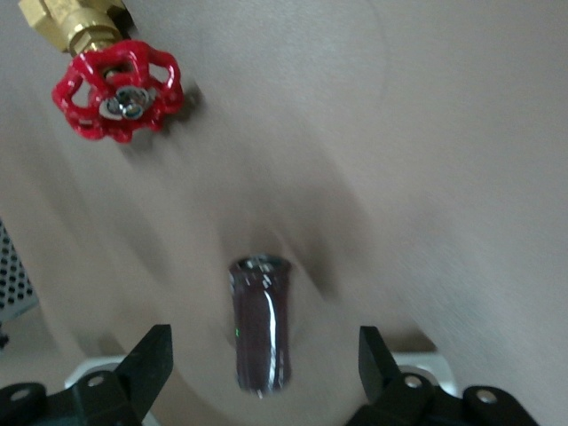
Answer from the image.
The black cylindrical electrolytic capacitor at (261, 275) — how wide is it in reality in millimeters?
The black cylindrical electrolytic capacitor at (261, 275): about 25 millimetres.
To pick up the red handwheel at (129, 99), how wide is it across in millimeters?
Around 47 millimetres, I'd say.
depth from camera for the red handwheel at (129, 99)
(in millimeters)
It's 140 millimetres away.
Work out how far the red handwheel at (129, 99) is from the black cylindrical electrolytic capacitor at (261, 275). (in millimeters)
About 94 millimetres apart.
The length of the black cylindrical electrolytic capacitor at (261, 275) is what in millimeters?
I'd guess 68 millimetres.
